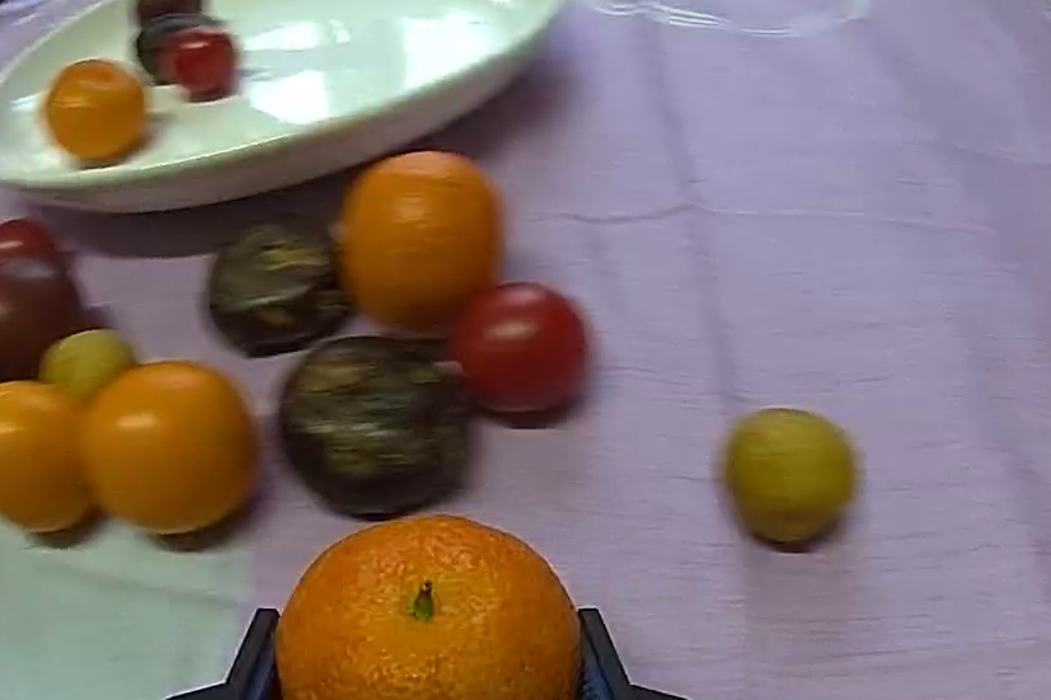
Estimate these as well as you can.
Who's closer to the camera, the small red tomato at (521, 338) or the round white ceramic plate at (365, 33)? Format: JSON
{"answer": "small red tomato"}

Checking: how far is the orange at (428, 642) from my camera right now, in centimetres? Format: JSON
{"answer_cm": 9.6}

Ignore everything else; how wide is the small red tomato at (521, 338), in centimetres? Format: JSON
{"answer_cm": 3.0}

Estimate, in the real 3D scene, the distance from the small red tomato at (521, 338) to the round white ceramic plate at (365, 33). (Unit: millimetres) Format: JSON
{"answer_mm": 223}

